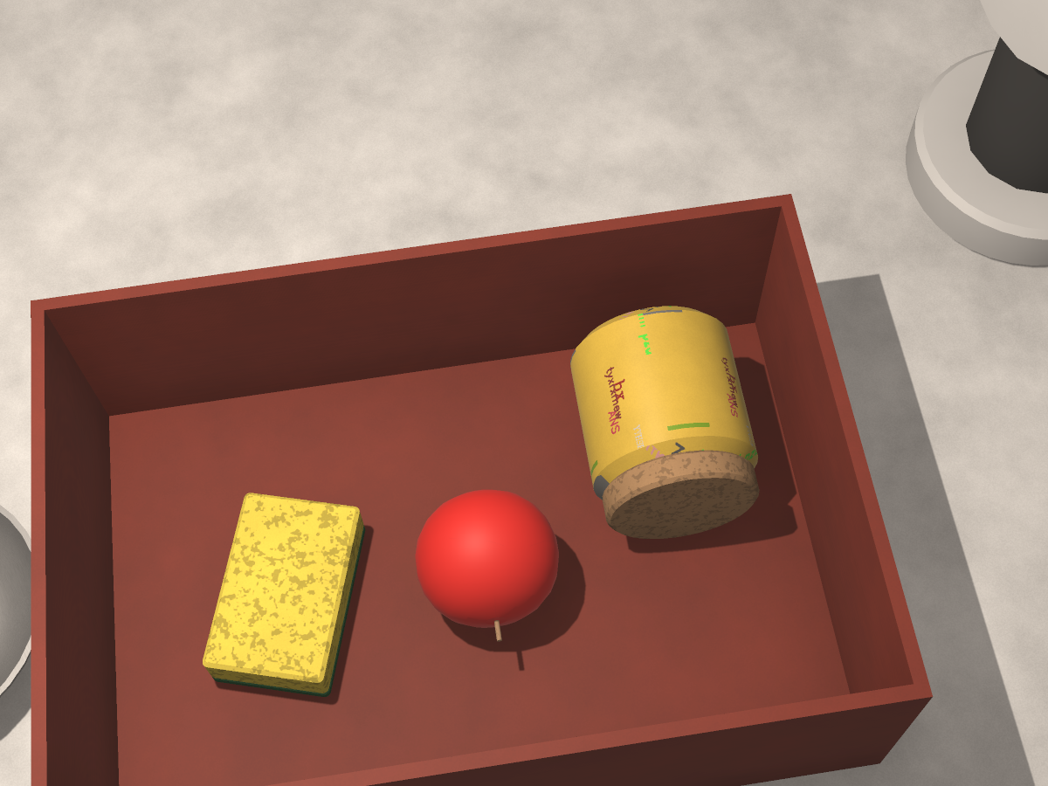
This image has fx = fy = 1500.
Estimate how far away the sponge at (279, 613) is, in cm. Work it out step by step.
Real span ≈ 9.7 cm
Edge pixels: (264, 688), (304, 500)
Apparent span = √((304 − 264)² + (688 − 500)²) = 192 px
Depth = focal length × real span ÷ apparent span = 1500 × 9.7 ÷ 192 = 75.8 cm
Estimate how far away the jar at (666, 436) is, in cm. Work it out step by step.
Real span ≈ 12.1 cm
Edge pixels: (636, 310), (690, 534)
Apparent span = √((690 − 636)² + (534 − 310)²) = 230 px
Depth = focal length × real span ÷ apparent span = 1500 × 12.1 ÷ 230 = 78.9 cm
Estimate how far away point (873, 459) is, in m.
0.817
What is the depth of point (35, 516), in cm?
68.3
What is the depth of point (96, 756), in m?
0.710
